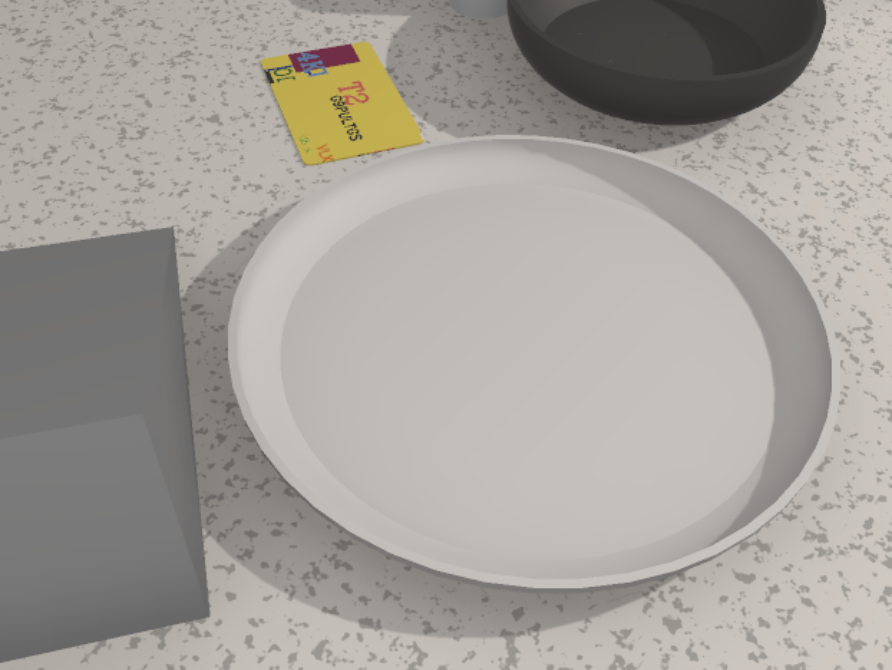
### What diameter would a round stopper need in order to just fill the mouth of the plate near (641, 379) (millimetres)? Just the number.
198

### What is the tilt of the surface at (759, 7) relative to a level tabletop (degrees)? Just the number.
56

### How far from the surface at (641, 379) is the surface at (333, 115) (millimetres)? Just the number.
193

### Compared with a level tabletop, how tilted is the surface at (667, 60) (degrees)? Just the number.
0

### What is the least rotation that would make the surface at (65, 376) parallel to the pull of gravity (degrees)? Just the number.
62

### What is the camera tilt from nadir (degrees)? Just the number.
43

